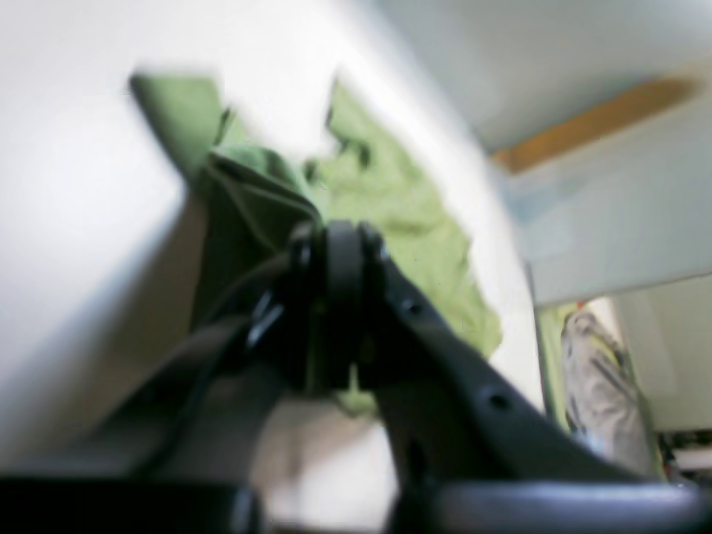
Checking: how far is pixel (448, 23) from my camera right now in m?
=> 0.719 m
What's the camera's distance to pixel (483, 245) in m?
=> 0.735 m
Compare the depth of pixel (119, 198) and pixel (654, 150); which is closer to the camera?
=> pixel (119, 198)
